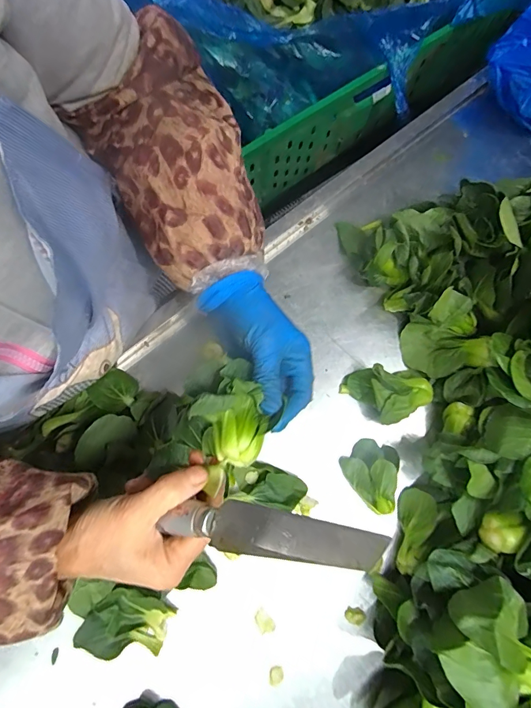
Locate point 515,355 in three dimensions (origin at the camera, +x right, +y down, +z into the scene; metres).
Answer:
(0.240, -0.001, 0.385)

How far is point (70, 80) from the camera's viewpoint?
24.6cm

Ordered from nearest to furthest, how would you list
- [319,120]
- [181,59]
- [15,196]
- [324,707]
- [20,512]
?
[15,196], [20,512], [181,59], [324,707], [319,120]

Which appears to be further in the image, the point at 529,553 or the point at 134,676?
the point at 134,676

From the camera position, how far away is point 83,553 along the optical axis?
0.836ft

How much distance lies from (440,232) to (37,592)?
0.477 metres

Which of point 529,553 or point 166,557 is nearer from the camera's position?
point 166,557

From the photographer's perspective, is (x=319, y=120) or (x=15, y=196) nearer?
(x=15, y=196)

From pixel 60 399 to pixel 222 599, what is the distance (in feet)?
0.835

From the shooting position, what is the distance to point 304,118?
564 millimetres

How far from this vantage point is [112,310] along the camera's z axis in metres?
0.368

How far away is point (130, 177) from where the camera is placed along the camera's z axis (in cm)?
30.3

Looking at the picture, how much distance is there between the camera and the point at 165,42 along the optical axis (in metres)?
0.272

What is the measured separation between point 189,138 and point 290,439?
318 millimetres

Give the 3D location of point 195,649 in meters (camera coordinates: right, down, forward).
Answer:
(-0.069, 0.285, 0.402)

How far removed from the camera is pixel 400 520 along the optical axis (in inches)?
16.73

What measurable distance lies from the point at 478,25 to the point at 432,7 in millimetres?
156

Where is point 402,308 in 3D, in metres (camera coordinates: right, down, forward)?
(0.154, -0.053, 0.444)

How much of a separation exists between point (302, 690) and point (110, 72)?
1.833 feet

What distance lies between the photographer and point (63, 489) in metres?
0.266

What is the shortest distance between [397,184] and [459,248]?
0.500 ft

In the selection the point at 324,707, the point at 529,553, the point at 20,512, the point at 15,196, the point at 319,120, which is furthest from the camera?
the point at 319,120

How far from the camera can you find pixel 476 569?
1.205 ft
